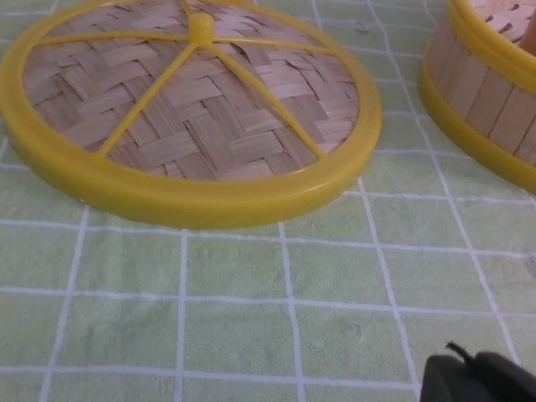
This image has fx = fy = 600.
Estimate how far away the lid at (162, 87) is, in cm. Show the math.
Actual size ≈ 18.8 cm
Edges: (24, 83), (356, 95)
Size in pixels = sqrt((356 - 24)^2 + (95 - 83)^2) = 332 px
Depth = focal length * actual size / size in pixels = 600 * 18.8 / 332 = 34.0 cm
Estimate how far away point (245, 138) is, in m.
0.305
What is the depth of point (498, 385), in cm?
10.1
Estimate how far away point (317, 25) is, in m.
0.454
